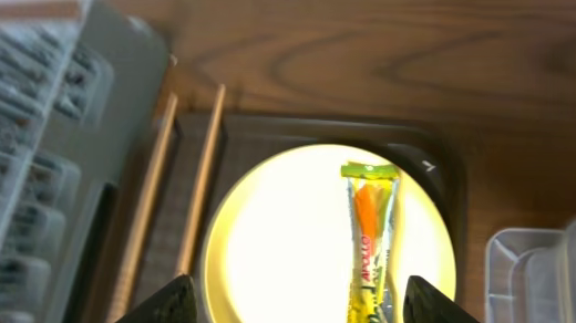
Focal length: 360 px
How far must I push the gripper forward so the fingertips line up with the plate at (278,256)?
Looks like 16.5 cm.

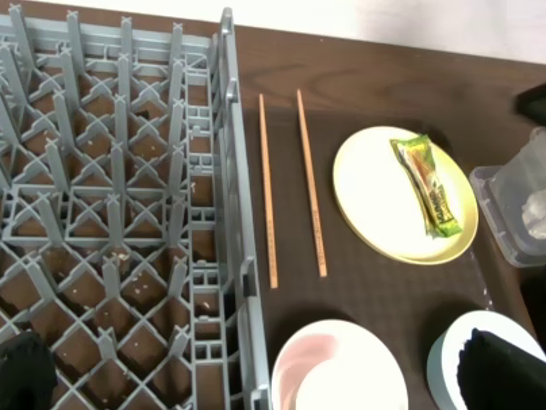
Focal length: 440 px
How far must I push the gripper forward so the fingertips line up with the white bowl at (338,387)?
Looks like 21.4 cm.

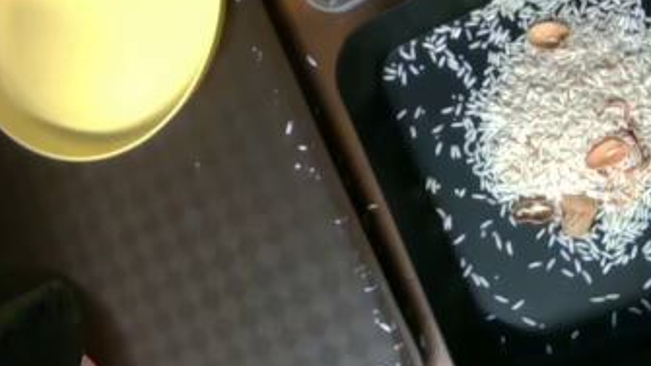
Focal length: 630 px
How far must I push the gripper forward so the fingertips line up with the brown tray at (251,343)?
Looks like 18.8 cm.

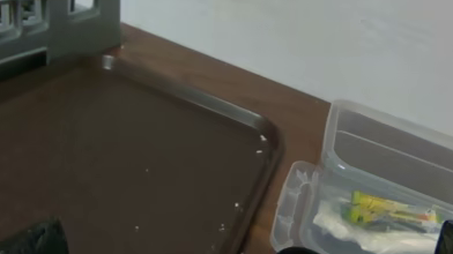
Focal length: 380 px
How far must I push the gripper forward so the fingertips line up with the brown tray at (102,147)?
Looks like 25.1 cm.

